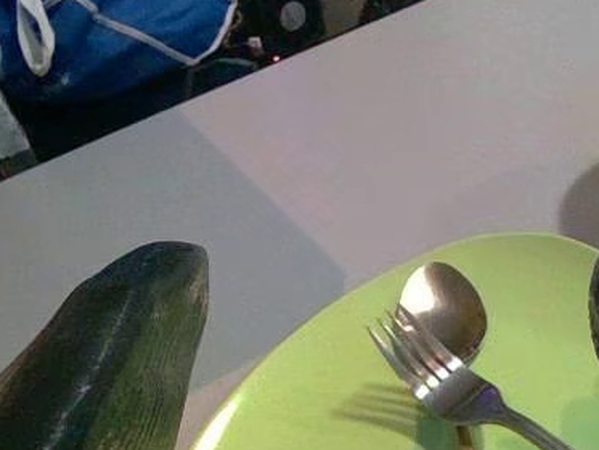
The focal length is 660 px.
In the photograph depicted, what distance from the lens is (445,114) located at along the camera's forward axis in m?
0.480

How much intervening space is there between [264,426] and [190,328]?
0.613 feet

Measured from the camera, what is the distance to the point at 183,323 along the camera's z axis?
3.60 inches

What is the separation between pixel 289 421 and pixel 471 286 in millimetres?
104

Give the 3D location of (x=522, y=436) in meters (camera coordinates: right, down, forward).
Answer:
(0.078, 0.073, 0.220)

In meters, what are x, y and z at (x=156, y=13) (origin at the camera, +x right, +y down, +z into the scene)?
(-0.164, -0.245, 0.761)

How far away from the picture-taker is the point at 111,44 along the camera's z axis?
2.418ft

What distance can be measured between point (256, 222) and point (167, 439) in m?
0.350

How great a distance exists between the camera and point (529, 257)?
305 mm

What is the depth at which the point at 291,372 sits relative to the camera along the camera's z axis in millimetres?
292

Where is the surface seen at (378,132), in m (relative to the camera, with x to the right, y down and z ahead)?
(0.061, -0.070, 0.488)

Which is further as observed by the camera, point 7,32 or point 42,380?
point 7,32

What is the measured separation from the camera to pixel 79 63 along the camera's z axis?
72.8 centimetres

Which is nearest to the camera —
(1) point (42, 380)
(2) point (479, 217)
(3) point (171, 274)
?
(1) point (42, 380)

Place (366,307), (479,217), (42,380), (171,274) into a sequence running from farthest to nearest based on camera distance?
1. (479,217)
2. (366,307)
3. (171,274)
4. (42,380)

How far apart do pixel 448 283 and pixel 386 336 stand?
5.2cm

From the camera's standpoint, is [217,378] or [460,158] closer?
[217,378]

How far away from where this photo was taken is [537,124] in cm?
43.0

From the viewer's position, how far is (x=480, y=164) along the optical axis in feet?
1.351

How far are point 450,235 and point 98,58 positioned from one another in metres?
0.520

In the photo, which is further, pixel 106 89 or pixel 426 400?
pixel 106 89

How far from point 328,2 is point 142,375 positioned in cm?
104.6

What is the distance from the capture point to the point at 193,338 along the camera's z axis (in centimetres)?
9.8
